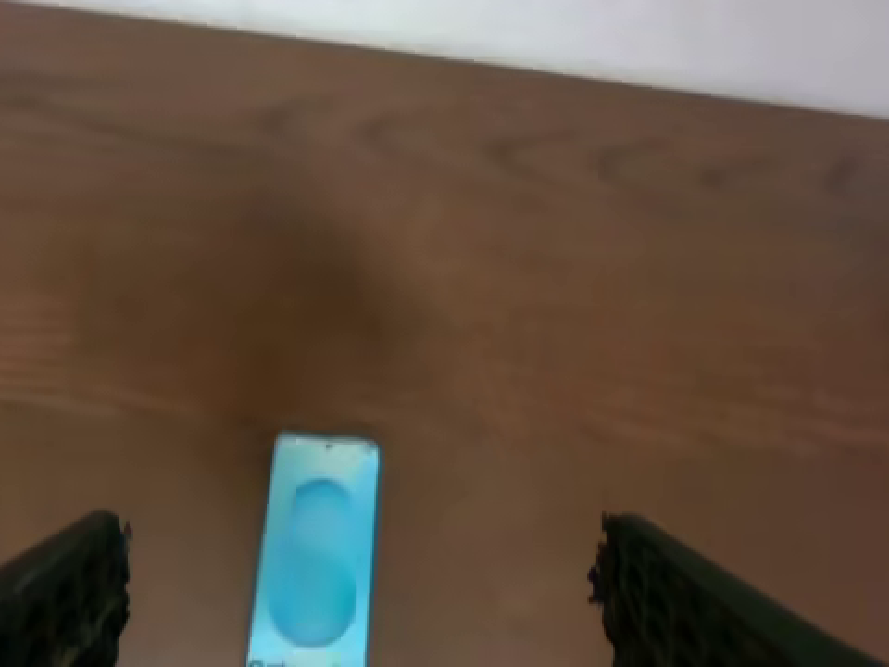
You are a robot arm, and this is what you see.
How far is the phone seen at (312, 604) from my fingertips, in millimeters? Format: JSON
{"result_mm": 283}
